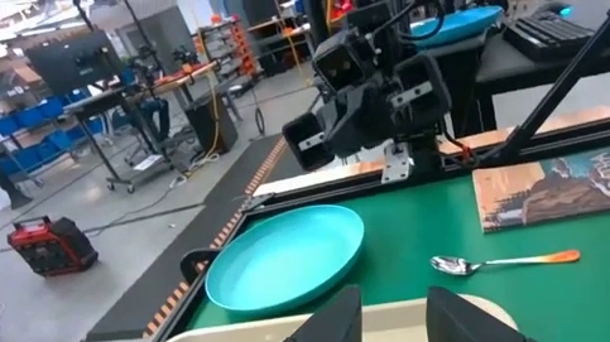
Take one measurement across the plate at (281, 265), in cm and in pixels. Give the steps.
Actual size ≈ 29.3 cm
Edges: (209, 297), (363, 225)
Size in the image = √((363 - 209)² + (297 - 225)²) = 170 px
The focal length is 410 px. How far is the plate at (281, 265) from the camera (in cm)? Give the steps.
Depth = focal length × actual size / size in the image = 410 × 29.3 / 170 = 70.7 cm
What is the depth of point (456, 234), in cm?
72.5
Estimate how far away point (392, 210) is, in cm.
85.6
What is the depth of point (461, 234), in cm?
72.2
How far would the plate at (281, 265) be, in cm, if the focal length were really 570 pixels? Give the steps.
Depth = focal length × actual size / size in the image = 570 × 29.3 / 170 = 98.2 cm
